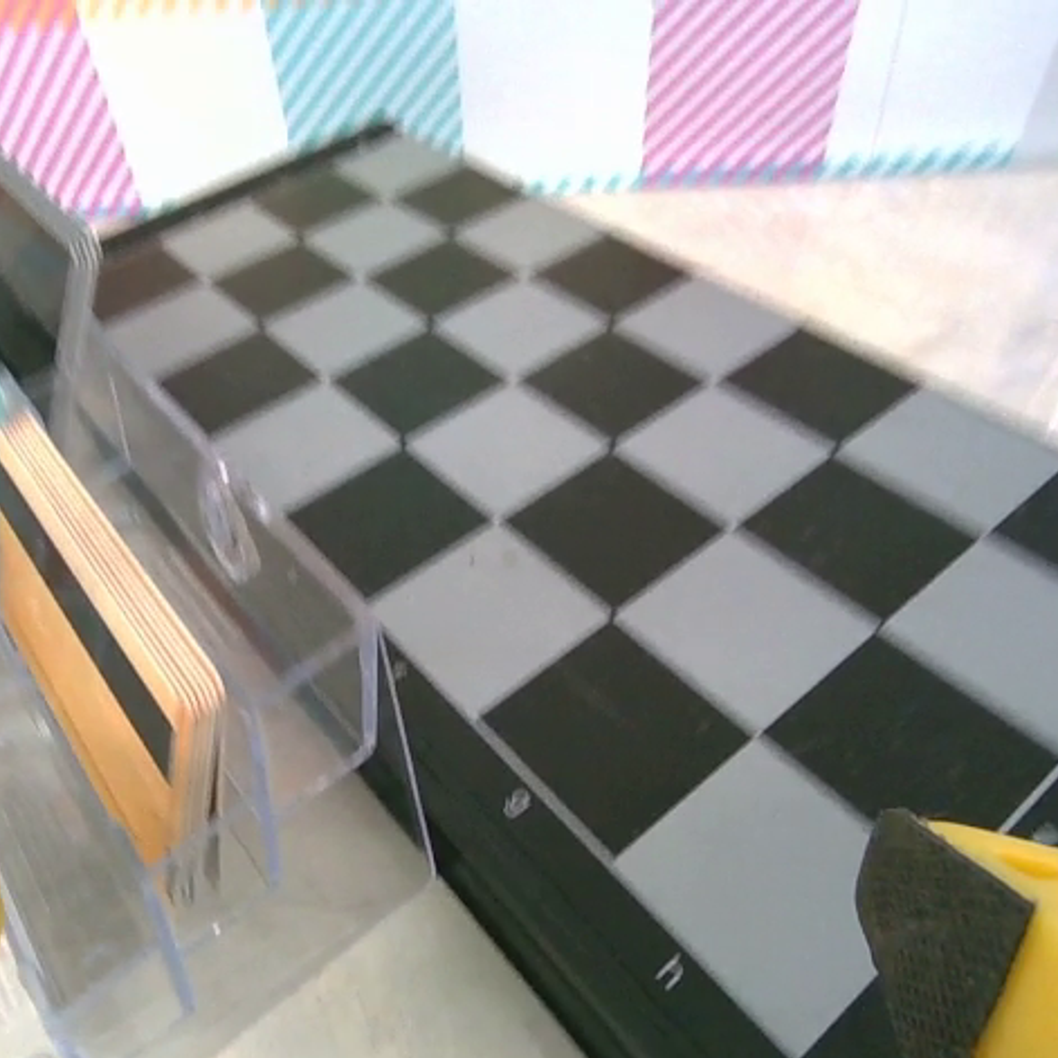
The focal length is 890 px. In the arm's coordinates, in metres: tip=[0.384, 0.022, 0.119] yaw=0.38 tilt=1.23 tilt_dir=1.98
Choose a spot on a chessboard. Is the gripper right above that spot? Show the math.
Chessboard: pixel (657, 515)
Where the gripper would land: (473, 1052)
Gap right in the image ~ 0.050 m
Gap up in the image ~ 0.116 m
Image right, in the arm's axes = (cos(yaw), sin(yaw)) = (cos(0.38), sin(0.38)) = (0.929, 0.371)
Image up, in the arm's axes = (-sin(yaw), cos(yaw)) = (-0.371, 0.929)
Move = gap right * image right + gap up * image up = 0.050 * (0.929, 0.371) + 0.116 * (-0.371, 0.929) = (0.003, 0.126) m
New position = tip + move = (0.384, 0.022) + (0.003, 0.126) = (0.387, 0.148) m
Length of the move = sqrt(0.003**2 + 0.126**2) = 0.126 m
Lined up (within 0.02 m)? 0.126 >= 0.02, so no
